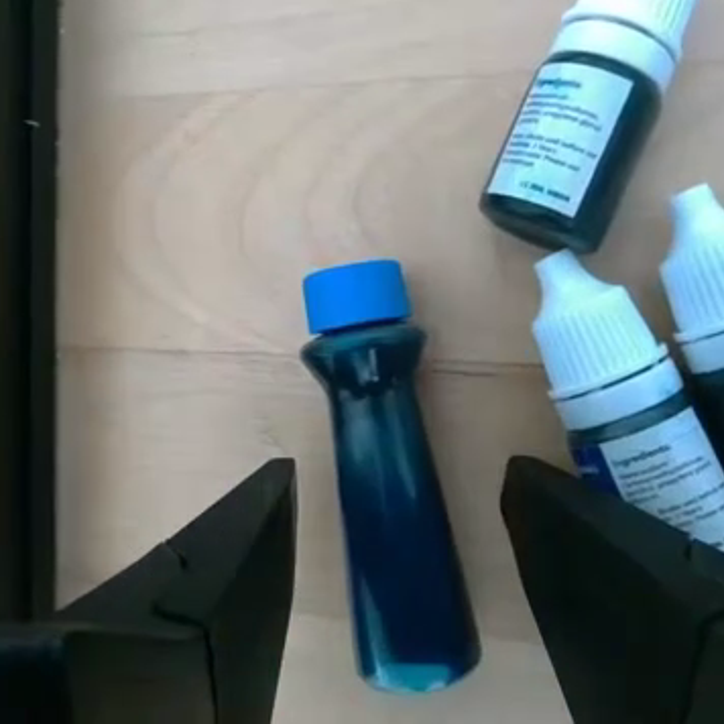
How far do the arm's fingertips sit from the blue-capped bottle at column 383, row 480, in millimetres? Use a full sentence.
The gap from the gripper tips to the blue-capped bottle at column 383, row 480 is around 11 mm.
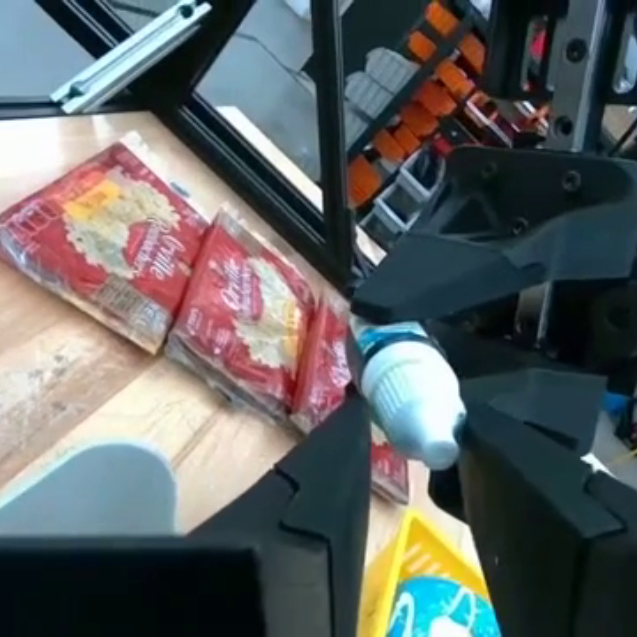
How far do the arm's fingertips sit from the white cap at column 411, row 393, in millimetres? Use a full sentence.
The gap from the gripper tips to the white cap at column 411, row 393 is around 16 mm.
